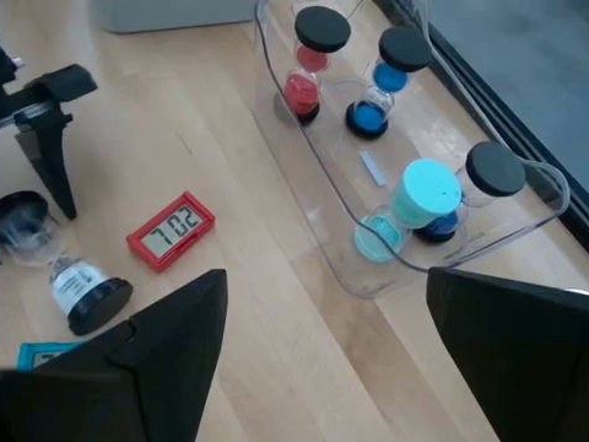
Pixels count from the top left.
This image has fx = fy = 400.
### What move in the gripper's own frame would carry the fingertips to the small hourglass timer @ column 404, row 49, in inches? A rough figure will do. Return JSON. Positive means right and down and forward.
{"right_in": 3, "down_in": -3, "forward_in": 10}

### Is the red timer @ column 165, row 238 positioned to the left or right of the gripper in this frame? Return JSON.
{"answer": "left"}

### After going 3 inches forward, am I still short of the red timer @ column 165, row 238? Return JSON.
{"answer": true}

